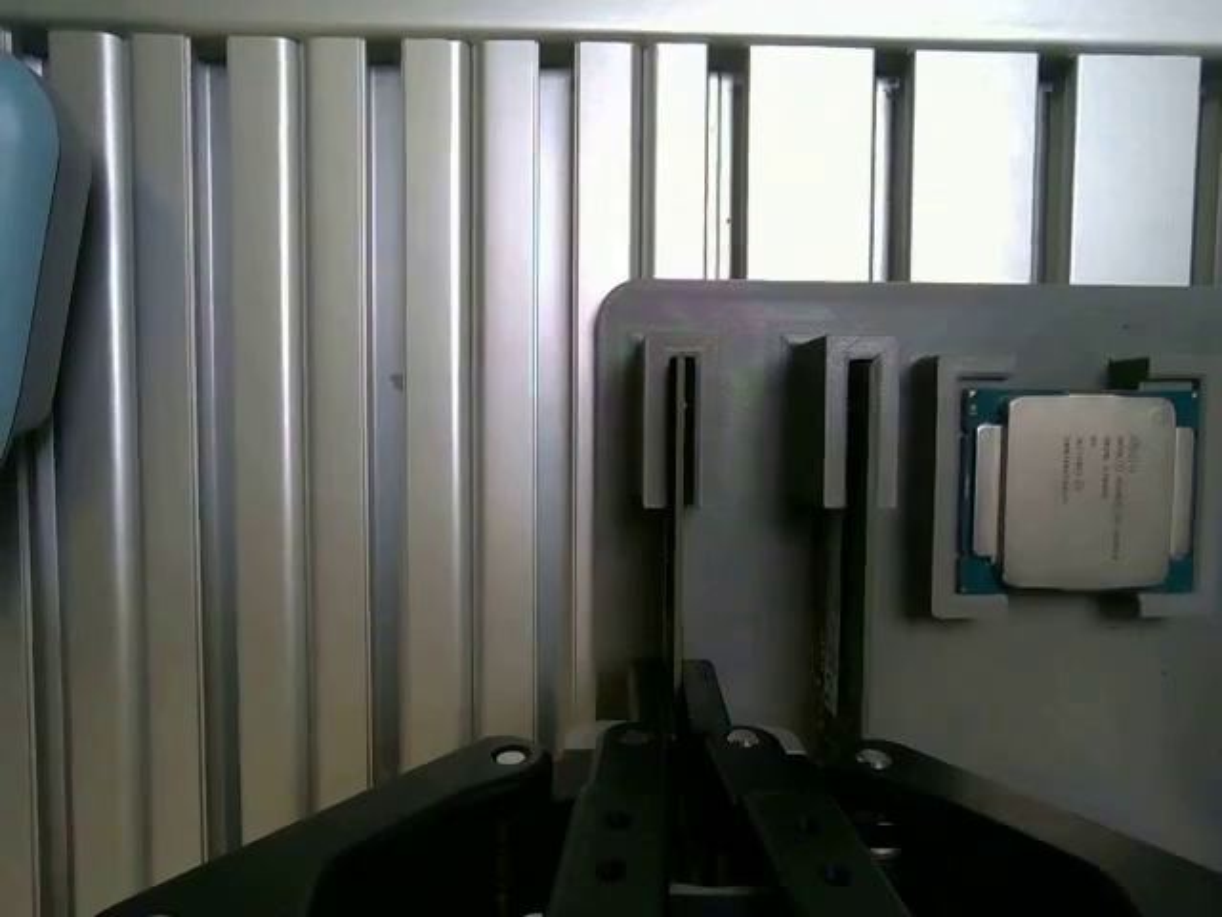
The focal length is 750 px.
1. I'm about to grab the processor chip. How wide is it, in inches? Number only.
1.5
2. Estimate the distance from the camera to the grey holder block. I need it in inches. Number only.
6.8
